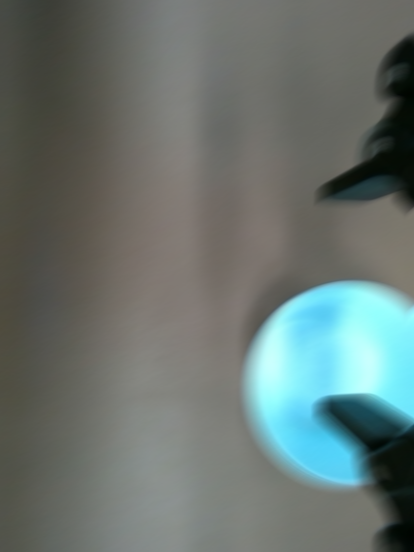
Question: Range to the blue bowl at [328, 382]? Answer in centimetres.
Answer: 23.0

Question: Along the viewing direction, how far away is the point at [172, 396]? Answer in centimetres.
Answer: 22.6

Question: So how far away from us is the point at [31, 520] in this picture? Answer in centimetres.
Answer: 21.8

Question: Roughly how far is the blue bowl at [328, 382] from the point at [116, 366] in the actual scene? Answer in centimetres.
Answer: 14.6

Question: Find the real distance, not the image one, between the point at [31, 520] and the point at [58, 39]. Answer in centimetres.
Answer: 33.2

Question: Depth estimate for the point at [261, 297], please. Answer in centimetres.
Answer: 23.4

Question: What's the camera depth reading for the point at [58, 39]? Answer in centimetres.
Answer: 23.8

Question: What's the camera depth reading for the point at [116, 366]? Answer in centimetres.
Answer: 22.5

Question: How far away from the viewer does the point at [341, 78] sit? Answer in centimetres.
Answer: 24.5

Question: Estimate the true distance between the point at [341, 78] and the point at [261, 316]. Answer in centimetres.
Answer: 18.6

